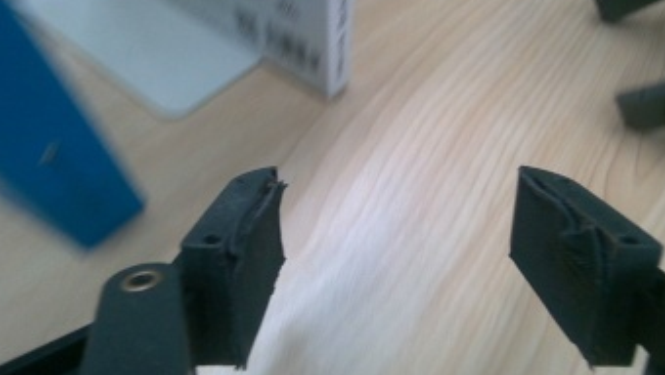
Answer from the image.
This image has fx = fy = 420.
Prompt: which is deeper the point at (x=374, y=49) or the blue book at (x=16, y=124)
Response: the point at (x=374, y=49)

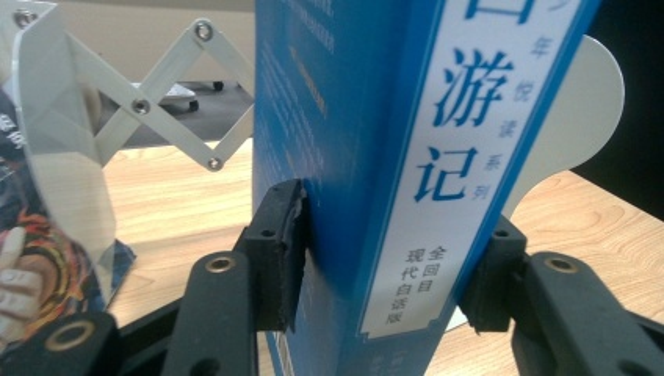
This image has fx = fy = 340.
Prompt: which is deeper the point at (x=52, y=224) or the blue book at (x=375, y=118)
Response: the point at (x=52, y=224)

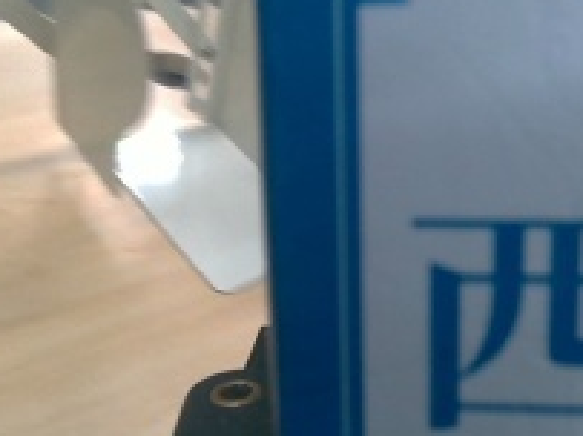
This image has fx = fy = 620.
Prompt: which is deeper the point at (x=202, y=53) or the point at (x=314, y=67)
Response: the point at (x=202, y=53)

